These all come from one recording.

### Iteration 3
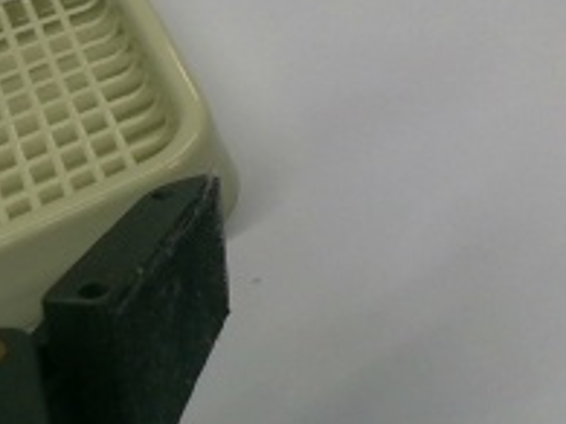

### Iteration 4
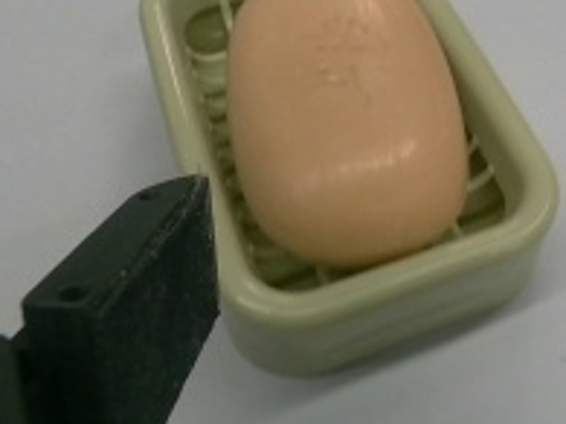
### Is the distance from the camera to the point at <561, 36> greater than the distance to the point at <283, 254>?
Yes

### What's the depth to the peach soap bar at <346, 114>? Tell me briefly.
Close to 14.1 cm.

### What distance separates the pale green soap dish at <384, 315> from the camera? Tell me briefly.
Maybe 14.2 cm.

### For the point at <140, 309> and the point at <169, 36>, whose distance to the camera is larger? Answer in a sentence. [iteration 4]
That would be the point at <169, 36>.

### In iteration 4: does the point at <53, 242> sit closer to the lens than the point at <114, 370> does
No

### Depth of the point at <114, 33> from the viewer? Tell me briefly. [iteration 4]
About 22.4 cm from the camera.

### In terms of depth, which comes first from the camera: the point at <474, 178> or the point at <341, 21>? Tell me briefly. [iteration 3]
Looks like the point at <474, 178>.

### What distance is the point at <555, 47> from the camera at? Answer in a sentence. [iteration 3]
I'd estimate 20.7 cm.

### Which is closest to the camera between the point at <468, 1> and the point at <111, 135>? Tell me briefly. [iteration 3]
The point at <111, 135>, by the look of it.

